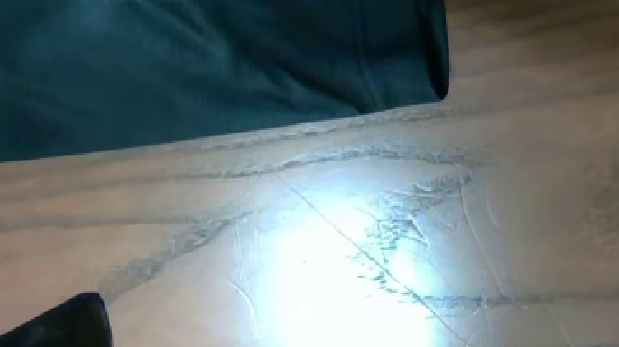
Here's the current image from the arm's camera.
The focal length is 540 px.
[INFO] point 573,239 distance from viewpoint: 0.171 metres
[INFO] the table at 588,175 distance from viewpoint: 0.164 metres
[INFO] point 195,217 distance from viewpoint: 0.195 metres
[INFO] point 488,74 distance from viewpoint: 0.161 metres
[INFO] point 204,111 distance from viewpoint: 0.183 metres
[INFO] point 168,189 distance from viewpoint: 0.194 metres
